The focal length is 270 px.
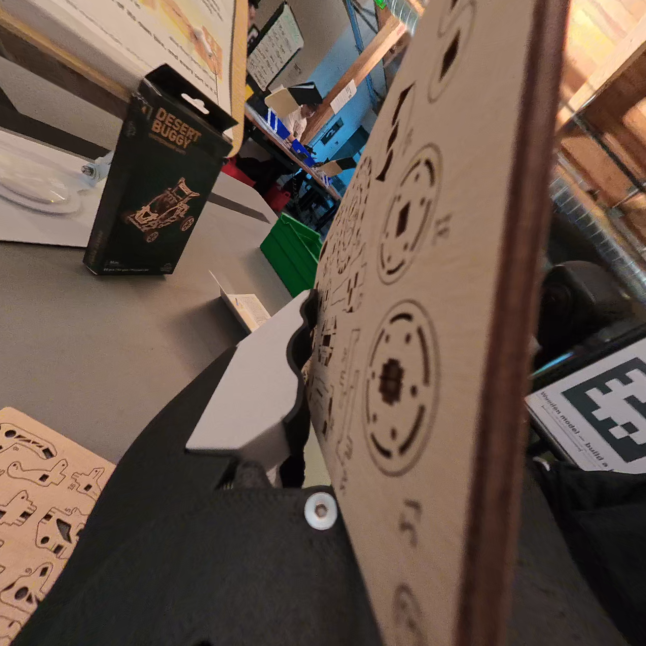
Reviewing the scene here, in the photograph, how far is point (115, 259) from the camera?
286 mm

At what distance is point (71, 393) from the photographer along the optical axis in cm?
20.9

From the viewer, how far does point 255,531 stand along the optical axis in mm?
47

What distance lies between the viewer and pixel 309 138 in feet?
13.855

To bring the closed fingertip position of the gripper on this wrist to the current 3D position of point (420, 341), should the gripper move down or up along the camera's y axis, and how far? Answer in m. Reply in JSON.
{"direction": "down", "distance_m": 0.018}

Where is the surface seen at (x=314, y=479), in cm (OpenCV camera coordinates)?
(-1.1, 19.7, 34.1)

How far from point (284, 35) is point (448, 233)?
2001 mm

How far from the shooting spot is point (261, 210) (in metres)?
0.897

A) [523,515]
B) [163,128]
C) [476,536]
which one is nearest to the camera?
[476,536]

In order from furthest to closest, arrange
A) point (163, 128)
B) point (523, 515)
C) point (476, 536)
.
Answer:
point (163, 128), point (523, 515), point (476, 536)

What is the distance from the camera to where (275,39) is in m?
1.380

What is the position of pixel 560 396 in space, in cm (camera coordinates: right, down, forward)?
(53.2, 16.5, 60.8)

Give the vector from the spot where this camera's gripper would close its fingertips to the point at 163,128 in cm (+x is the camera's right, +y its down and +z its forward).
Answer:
(-14.2, -15.7, 8.9)

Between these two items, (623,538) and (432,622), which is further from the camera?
(623,538)

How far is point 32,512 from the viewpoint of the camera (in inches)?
6.22

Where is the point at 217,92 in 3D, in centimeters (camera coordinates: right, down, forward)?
(-12.5, -27.4, 32.2)

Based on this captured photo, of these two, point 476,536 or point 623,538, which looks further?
point 623,538

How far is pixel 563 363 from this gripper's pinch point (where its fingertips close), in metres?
0.760

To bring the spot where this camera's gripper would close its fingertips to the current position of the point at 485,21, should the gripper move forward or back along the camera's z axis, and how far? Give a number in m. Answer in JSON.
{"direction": "back", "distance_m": 0.111}

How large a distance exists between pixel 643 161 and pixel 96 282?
490.8cm

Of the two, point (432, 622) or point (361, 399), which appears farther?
point (361, 399)

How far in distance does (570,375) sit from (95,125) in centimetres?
105.9

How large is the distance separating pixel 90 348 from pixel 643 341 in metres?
0.919

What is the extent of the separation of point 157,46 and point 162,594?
38.7cm

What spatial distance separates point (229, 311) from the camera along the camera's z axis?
1.392 feet

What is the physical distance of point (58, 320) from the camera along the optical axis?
23.3 centimetres

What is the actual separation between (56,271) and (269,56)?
5.890 feet
